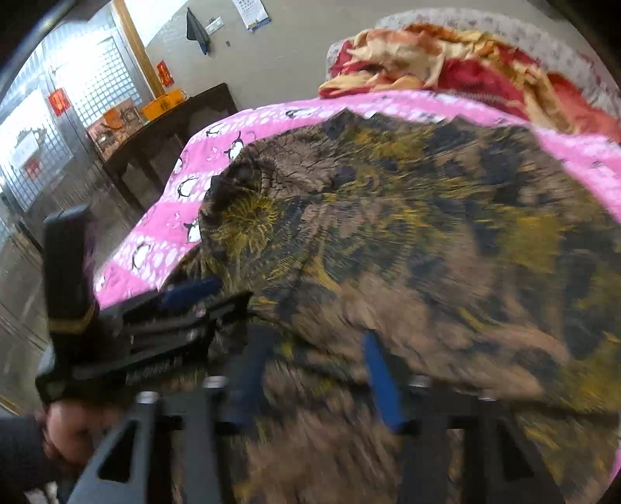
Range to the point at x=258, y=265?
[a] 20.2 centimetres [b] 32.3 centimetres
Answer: [a]
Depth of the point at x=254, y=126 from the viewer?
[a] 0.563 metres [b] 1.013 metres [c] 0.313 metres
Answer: [c]
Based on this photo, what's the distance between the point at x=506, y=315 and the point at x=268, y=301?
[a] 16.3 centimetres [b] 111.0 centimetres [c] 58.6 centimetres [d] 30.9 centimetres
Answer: [a]
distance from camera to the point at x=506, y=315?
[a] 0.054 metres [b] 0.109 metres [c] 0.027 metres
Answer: [b]
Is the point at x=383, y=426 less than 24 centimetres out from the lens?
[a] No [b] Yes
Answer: [b]
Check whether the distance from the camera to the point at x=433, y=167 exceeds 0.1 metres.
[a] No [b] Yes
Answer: [b]
